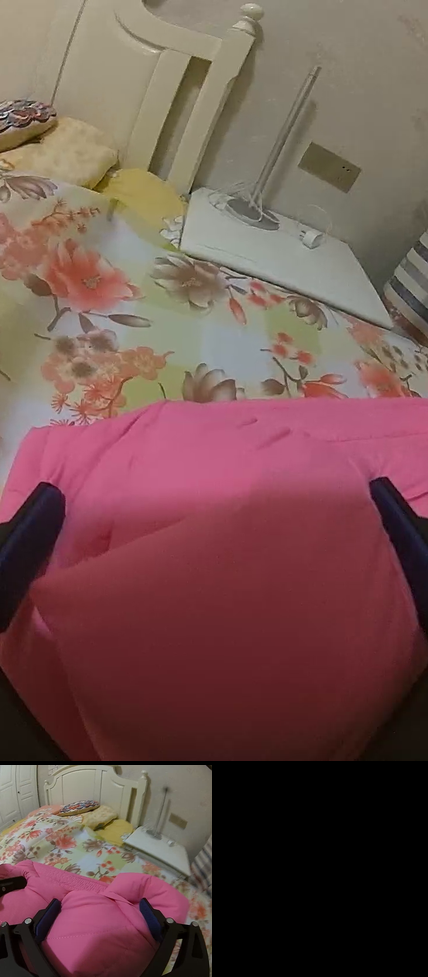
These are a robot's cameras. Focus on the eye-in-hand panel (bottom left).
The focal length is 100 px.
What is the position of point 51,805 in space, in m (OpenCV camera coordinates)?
(-0.861, -1.066, 1.191)

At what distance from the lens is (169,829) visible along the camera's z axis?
2.366 ft

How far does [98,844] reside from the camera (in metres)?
0.337

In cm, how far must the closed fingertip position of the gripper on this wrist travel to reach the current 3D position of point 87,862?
16.9

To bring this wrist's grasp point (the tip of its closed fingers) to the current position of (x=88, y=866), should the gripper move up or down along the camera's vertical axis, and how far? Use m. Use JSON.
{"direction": "up", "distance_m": 0.050}

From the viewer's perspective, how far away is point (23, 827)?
30.9 cm

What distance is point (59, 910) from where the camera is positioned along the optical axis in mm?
97

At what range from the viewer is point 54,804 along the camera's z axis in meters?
1.202

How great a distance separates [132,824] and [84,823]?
45.7 centimetres

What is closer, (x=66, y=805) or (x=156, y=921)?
(x=156, y=921)

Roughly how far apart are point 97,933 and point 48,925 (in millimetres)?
45

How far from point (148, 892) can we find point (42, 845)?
1.119ft

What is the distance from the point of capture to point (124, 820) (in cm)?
87.5

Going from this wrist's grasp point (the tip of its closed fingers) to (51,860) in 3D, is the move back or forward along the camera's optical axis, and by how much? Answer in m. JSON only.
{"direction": "forward", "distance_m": 0.147}

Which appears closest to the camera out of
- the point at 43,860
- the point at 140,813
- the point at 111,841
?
the point at 43,860

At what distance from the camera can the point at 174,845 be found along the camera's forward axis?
2.298 feet

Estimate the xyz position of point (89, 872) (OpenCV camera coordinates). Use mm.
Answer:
(-42, 3, 258)

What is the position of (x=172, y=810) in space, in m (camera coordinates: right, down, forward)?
(0.564, -0.509, 0.595)

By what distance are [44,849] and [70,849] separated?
0.317ft

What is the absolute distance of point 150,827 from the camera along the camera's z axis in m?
0.812

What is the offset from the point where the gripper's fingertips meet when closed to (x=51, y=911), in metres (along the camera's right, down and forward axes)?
(-0.047, -0.001, -0.048)

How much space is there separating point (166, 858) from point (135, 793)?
60.5cm

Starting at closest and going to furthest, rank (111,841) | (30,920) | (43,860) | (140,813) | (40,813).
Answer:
(30,920) → (43,860) → (40,813) → (111,841) → (140,813)

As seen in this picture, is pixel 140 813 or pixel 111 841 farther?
pixel 140 813

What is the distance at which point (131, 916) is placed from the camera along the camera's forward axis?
94 mm

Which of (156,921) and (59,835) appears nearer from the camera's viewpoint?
(156,921)

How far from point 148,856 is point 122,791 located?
24.91 inches
